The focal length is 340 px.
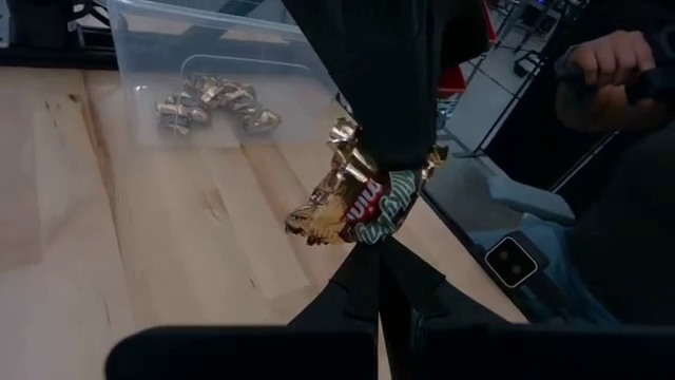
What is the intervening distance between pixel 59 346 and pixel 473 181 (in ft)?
7.38

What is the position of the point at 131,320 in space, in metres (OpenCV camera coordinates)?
(-0.144, 0.088, 0.233)

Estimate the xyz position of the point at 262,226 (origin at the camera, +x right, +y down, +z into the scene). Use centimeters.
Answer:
(-7.4, 3.2, 32.7)

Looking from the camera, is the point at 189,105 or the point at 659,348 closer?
the point at 659,348

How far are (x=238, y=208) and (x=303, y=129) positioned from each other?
0.15 metres

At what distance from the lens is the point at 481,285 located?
1.208 ft

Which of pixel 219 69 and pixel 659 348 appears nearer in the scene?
pixel 659 348

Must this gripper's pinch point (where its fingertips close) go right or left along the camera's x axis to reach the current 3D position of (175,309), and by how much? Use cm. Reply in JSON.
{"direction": "left", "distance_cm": 13.0}

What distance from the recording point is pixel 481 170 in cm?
234.2

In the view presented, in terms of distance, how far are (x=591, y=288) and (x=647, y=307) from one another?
0.294ft

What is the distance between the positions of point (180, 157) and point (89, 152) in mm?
80

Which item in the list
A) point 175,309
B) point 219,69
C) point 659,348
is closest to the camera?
point 659,348

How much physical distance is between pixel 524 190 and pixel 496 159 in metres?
1.57

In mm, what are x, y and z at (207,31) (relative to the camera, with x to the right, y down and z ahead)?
(-110, -134, 280)

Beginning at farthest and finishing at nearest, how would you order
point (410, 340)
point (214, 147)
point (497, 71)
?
point (497, 71) > point (214, 147) > point (410, 340)

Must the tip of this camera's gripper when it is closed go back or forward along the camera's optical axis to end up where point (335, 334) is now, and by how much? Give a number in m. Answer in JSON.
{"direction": "back", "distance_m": 0.075}

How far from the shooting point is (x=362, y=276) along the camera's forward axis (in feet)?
0.25

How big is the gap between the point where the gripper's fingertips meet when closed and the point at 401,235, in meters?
0.28

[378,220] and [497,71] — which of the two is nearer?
[378,220]

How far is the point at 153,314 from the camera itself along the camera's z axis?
9.45 inches

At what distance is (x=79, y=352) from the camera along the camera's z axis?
0.21 metres

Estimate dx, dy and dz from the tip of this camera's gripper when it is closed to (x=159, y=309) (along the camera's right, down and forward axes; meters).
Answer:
(-0.139, 0.065, 0.134)

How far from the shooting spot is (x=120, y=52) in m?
0.28

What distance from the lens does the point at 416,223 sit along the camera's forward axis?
406 millimetres

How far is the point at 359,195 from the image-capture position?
0.10 metres

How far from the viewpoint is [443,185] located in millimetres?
2061

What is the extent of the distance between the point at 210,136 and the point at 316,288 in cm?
20.7
